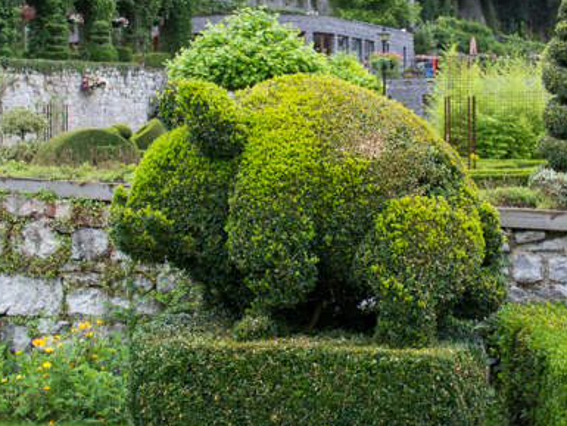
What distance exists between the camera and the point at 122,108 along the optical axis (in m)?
29.8

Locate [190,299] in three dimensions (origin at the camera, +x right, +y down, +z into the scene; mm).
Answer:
(-768, 720, 7139)

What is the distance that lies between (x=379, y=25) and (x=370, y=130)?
45.5 m

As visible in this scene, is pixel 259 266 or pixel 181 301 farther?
pixel 181 301

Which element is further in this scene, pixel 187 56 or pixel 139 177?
pixel 187 56

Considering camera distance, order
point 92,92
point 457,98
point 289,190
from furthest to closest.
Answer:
1. point 92,92
2. point 457,98
3. point 289,190

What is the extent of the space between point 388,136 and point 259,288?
1.20m

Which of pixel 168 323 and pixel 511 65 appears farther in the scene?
pixel 511 65

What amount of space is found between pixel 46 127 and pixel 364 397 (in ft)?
57.6

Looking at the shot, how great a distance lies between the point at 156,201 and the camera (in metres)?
5.23

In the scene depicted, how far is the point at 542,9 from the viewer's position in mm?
74622

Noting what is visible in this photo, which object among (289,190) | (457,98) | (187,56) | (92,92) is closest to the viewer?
(289,190)

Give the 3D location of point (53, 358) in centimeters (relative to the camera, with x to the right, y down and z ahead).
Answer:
(-185, 118, 697)

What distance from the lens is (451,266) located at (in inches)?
197

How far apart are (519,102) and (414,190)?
772 inches

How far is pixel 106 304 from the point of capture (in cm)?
741

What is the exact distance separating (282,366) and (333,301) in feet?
3.02

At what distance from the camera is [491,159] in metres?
21.1

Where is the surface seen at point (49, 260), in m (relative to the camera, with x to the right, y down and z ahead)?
(-2.06, 0.41, 7.60)

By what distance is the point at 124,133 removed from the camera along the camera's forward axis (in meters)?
19.2

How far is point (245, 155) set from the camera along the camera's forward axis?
5125 millimetres

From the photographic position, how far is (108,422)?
6550 mm

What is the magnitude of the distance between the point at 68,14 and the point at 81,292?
82.4 ft
